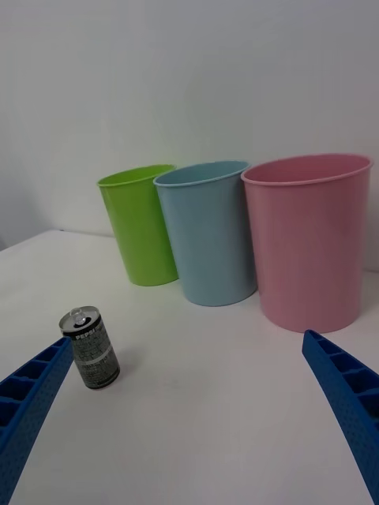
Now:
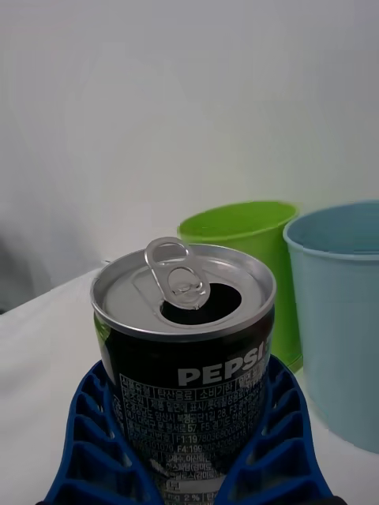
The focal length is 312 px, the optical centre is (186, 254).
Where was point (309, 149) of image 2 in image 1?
[186, 128]
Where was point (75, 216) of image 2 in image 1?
[27, 183]
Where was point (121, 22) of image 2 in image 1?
[57, 25]
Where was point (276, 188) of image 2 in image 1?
[170, 155]
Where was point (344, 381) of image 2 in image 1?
[186, 262]
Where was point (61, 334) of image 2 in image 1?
[18, 273]
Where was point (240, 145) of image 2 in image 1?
[145, 124]
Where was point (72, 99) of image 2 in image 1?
[20, 82]
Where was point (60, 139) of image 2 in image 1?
[11, 115]
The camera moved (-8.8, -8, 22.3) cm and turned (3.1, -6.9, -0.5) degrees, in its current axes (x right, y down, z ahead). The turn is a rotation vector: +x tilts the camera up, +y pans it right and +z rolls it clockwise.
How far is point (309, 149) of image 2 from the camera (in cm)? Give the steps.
In image 1: (186, 128)
Lens distortion: small
Without the rotation = (186, 128) rotated by (-3.1, 6.9, 0.5) degrees = (224, 147)
Shift in x = 224 - 309 = -85 px
Pixels from centre = 224 - 186 = 38 px
Depth = (focal length × move right - pixels from centre × move ahead) / shift = (312 × (-8.8) - 38 × 22.3) / (-85) = (-2745.6 - 847.4) / (-85) = -3593 / (-85) = 42.3 cm
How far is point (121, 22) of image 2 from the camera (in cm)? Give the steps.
In image 1: (57, 25)
Lens distortion: too large to triangulate
Estimated depth ≈ 54.6 cm
